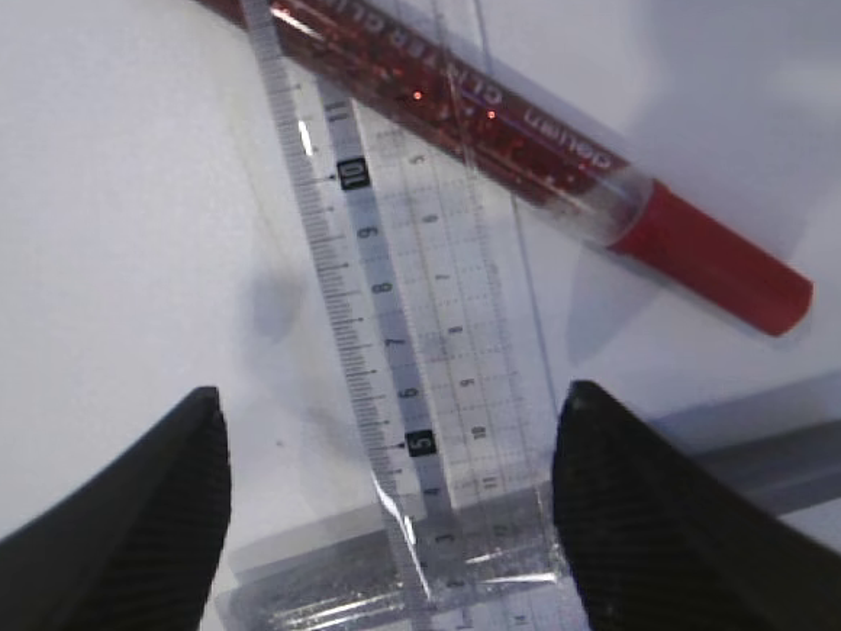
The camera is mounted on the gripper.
Reaching the silver glitter glue pen @ x=366, y=573 means the fingers travel 0 cm left, 4 cm down and 0 cm forward.
